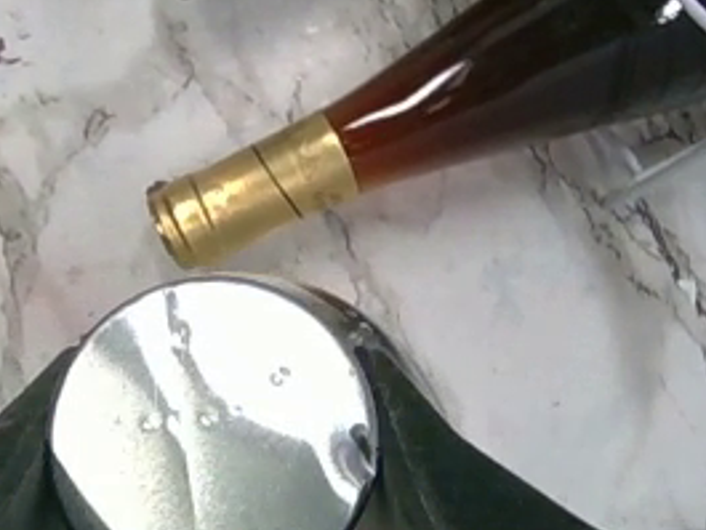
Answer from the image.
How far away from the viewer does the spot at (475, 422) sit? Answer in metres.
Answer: Maybe 0.364 m.
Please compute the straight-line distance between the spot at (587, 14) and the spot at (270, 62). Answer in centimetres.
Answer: About 11.4 cm, straight-line.
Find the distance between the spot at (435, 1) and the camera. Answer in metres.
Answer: It's 0.378 m away.
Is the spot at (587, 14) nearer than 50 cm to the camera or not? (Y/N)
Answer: Y
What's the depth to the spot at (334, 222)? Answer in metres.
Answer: That's 0.367 m.
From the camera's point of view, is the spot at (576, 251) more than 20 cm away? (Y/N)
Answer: Y
